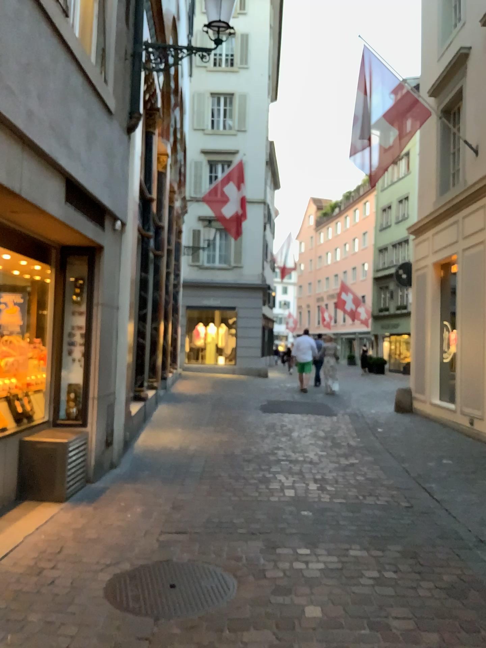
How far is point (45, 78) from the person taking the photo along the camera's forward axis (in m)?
3.51

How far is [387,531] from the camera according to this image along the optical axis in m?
3.81

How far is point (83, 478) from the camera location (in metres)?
4.94

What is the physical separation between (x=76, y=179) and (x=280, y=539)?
3.01 metres

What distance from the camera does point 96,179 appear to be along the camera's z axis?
466 centimetres

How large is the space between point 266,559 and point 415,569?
883mm

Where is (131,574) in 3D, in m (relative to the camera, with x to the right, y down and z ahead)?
(-0.63, 1.47, 3.10)

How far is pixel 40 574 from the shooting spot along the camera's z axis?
119 inches

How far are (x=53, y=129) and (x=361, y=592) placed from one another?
11.2 ft

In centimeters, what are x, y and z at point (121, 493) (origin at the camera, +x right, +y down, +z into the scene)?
(-101, 148, 457)

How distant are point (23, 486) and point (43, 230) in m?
2.07

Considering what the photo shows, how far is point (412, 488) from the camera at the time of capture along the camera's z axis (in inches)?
193

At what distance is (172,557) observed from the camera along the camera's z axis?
11.0ft

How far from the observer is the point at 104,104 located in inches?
192

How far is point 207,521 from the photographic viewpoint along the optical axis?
3.96m

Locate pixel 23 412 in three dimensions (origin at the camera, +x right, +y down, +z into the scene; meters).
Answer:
(-1.84, 0.80, 4.56)
